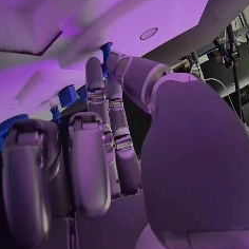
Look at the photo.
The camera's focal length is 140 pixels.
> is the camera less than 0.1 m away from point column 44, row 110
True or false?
false
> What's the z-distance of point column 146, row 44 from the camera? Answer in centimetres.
~17.8 cm
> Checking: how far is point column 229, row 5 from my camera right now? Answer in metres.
~0.170 m
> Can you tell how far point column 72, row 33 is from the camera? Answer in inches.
~3.5 in
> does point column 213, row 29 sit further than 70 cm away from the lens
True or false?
false
